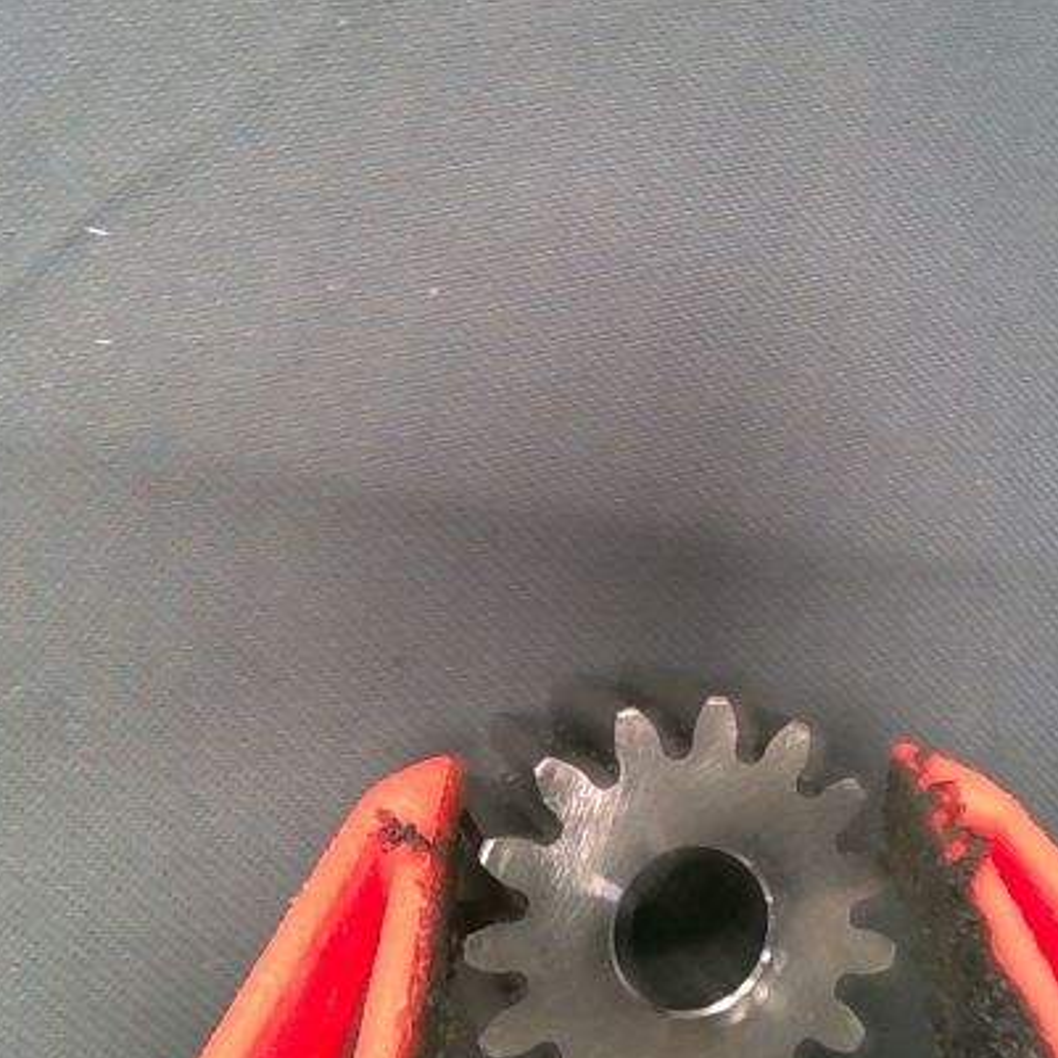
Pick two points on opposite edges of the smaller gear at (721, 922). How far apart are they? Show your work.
Actual span ≈ 3.5 cm
Opposite edges: (475, 966), (867, 897)
Span in pixels = √((867 − 475)² + (966 − 897)²) = 398 px
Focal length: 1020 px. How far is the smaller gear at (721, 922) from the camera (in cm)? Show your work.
Distance = focal length × actual span / span in pixels = 1020 × 3.5 / 398 = 9.0 cm
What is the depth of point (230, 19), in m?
0.111
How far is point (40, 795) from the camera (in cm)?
10.8
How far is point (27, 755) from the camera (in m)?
0.108
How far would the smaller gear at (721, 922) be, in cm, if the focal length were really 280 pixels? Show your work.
Distance = focal length × actual span / span in pixels = 280 × 3.5 / 398 = 2.5 cm
